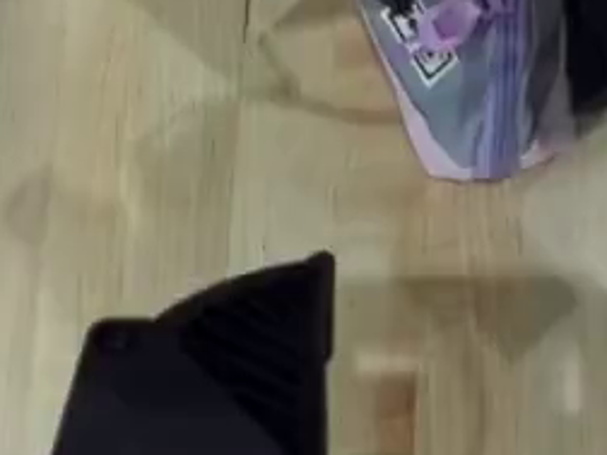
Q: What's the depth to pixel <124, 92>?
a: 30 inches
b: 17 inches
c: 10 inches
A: b: 17 inches
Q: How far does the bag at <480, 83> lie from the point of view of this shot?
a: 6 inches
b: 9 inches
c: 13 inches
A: c: 13 inches
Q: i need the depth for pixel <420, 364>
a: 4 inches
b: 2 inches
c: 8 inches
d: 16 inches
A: d: 16 inches
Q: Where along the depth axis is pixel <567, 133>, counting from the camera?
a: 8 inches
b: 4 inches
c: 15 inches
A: c: 15 inches
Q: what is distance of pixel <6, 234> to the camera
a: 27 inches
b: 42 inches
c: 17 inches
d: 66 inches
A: c: 17 inches
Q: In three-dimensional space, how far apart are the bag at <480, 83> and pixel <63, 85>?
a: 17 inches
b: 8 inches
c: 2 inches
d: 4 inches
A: b: 8 inches
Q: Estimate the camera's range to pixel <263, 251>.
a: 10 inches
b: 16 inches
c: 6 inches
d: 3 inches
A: b: 16 inches
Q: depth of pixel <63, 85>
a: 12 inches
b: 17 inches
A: b: 17 inches
